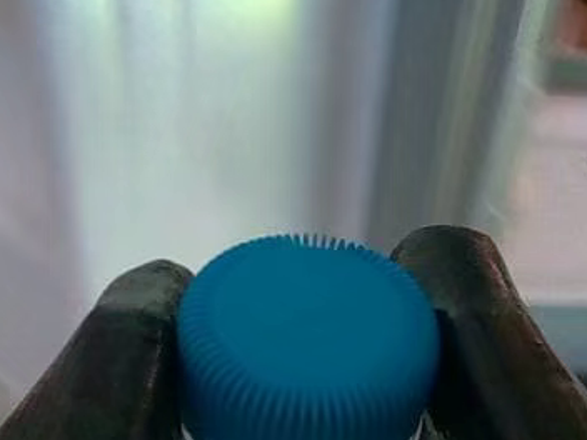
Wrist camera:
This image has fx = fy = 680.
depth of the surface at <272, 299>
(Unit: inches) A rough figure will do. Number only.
3
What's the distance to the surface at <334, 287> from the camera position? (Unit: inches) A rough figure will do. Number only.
3
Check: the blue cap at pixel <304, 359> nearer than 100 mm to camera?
yes
